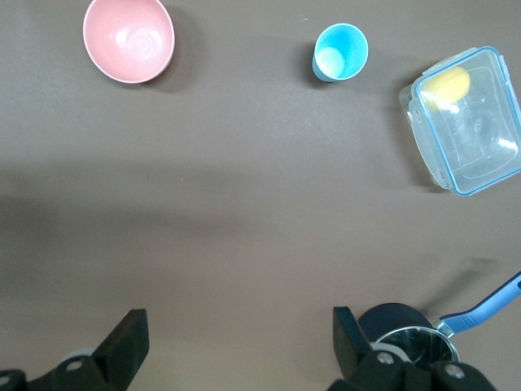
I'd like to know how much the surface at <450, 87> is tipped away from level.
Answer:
~9°
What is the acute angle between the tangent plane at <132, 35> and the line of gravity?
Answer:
~78°
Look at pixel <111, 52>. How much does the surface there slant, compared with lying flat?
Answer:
~43°
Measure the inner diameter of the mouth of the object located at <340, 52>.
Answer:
~67 millimeters
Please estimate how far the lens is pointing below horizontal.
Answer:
~79°
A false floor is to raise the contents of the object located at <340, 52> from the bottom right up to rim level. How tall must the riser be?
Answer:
~66 millimeters
